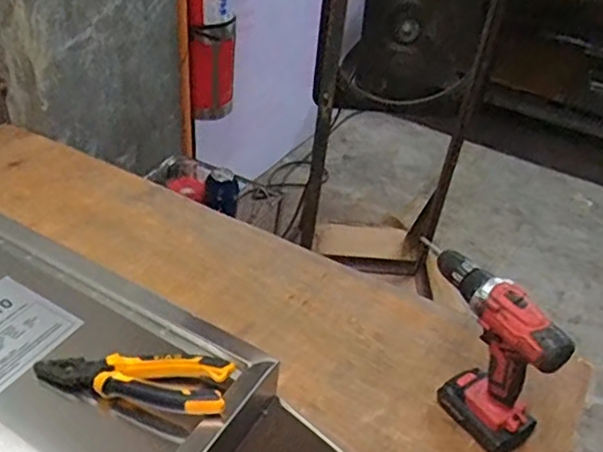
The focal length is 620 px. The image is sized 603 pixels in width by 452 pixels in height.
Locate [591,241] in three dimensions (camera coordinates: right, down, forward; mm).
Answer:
(1164, 65, 2584)

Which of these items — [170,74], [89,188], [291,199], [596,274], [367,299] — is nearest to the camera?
[367,299]

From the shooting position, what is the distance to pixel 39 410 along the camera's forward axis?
20.01 inches

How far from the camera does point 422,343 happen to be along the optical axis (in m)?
0.930

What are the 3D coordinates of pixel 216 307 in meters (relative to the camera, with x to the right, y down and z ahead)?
(-0.132, 0.128, 0.965)

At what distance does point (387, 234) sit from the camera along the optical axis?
2.509 m

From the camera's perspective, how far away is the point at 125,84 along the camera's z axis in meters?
1.550

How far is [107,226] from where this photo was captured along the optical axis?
3.605ft

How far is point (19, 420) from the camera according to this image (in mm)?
503

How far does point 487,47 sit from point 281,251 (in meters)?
1.533

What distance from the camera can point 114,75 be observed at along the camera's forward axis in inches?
59.37

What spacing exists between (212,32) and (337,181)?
1145 millimetres

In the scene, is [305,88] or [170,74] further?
[305,88]

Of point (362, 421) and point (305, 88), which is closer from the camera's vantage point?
point (362, 421)

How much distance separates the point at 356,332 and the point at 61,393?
1.675 feet

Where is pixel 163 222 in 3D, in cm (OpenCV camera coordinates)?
(-25.4, -0.7, 112.8)

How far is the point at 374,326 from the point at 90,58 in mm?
919

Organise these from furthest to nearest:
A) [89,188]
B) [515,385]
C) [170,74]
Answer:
1. [170,74]
2. [89,188]
3. [515,385]

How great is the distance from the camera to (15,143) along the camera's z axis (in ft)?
4.289

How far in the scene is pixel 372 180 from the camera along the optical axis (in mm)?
2911

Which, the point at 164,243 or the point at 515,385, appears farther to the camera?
the point at 164,243

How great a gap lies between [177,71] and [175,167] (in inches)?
10.53

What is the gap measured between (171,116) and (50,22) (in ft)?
1.733
